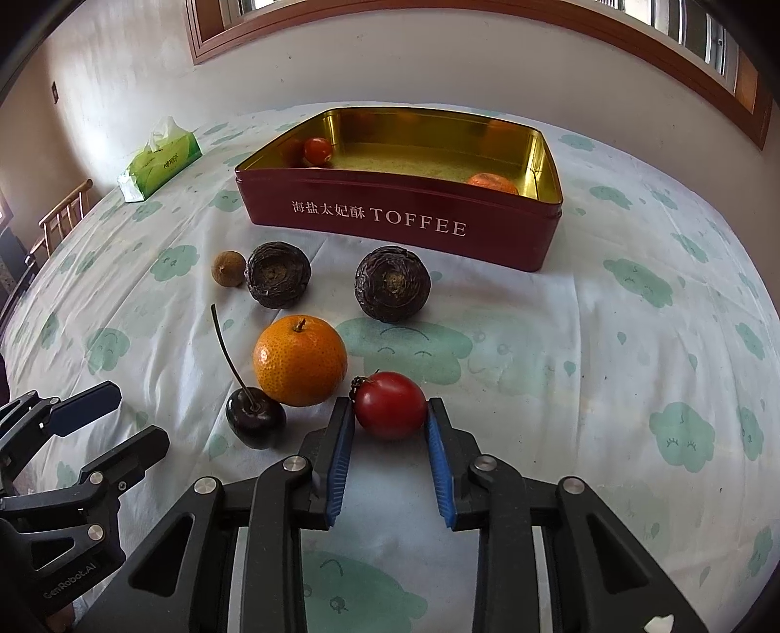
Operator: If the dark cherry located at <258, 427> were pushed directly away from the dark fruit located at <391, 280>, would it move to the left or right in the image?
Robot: Left
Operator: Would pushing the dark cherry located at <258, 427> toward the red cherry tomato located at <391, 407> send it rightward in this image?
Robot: Yes
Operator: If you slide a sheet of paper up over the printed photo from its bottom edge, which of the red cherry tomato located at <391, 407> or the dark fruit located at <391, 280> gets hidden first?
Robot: The red cherry tomato
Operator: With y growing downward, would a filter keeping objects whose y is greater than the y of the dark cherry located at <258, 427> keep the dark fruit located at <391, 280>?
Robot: No
